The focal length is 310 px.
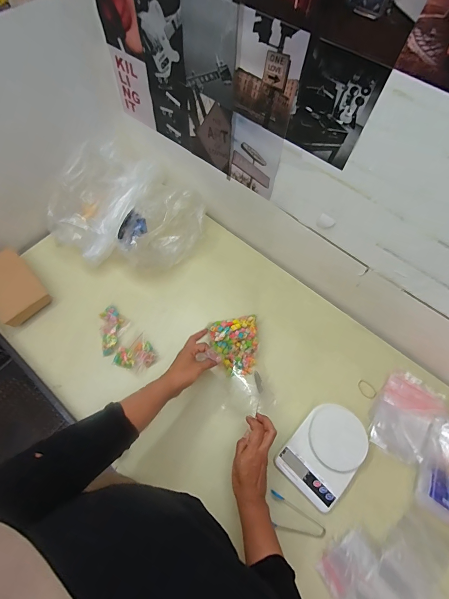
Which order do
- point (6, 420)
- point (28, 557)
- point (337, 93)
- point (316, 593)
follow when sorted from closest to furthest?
point (28, 557)
point (337, 93)
point (316, 593)
point (6, 420)

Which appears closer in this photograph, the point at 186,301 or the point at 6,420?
the point at 186,301

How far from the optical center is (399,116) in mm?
397

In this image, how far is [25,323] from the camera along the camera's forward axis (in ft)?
2.41

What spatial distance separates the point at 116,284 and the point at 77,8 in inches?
22.66

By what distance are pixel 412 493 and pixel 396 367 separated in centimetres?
24.6

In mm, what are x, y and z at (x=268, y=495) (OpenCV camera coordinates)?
(85, 377, 612)

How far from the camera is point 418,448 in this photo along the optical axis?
65.5 centimetres

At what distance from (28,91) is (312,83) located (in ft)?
2.02

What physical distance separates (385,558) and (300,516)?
0.16m

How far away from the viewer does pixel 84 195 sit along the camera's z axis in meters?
0.81

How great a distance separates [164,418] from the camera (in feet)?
2.22

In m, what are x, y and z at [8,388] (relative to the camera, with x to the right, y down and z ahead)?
(-0.667, 0.273, 0.943)

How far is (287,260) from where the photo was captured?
829 millimetres

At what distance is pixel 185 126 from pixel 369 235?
1.542 ft

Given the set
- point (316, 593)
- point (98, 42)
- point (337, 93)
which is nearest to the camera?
point (337, 93)

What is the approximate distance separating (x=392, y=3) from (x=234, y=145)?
348 mm

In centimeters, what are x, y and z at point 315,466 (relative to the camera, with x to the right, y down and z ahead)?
(18.1, 33.3, 63.1)

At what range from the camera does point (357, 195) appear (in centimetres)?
53.1

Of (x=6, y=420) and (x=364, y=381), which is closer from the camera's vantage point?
(x=364, y=381)

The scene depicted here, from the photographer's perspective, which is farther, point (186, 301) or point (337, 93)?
point (186, 301)

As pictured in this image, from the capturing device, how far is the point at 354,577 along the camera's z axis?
22.40 inches

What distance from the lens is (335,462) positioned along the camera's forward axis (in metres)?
0.63
